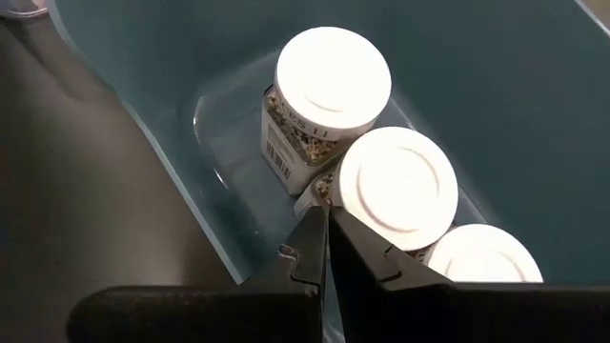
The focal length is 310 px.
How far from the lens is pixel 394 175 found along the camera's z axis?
4.48 inches

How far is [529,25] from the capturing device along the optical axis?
5.99 inches

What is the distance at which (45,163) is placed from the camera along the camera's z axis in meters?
0.20

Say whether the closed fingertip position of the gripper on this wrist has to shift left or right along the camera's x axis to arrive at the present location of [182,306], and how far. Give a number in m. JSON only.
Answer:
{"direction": "left", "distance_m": 0.024}

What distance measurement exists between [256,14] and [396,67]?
110mm

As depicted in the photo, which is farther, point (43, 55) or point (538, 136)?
point (43, 55)

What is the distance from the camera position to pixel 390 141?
0.12 meters

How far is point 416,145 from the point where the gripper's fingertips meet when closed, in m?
0.04

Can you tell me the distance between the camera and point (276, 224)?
21.0 cm

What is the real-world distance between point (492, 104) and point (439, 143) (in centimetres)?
5.3

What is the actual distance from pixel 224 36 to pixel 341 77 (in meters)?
0.12

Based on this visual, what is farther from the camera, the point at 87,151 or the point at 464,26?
the point at 87,151

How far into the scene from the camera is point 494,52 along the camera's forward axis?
17.3 centimetres

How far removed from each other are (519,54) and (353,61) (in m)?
0.11

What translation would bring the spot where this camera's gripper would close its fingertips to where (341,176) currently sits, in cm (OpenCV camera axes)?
(0.3, -1.6, 0.5)

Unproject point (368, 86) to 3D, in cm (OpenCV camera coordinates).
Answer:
(2.5, -3.3, 11.9)

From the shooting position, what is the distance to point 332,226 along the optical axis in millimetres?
92

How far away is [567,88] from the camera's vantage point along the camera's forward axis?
153 millimetres

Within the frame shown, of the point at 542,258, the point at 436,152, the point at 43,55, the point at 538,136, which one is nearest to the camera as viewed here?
the point at 436,152

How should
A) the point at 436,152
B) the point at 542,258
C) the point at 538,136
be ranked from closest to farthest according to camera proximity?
1. the point at 436,152
2. the point at 538,136
3. the point at 542,258

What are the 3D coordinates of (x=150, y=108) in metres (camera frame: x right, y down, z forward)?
(-0.082, -0.033, 0.164)

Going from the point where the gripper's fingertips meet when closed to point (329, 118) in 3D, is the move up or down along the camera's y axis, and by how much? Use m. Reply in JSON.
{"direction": "up", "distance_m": 0.038}

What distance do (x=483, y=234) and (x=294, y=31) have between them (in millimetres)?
192

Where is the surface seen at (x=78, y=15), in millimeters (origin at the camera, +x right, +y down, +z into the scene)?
(-81, -56, 110)

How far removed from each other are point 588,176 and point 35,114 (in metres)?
0.34

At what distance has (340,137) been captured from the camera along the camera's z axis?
4.83 inches

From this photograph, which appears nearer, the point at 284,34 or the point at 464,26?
the point at 464,26
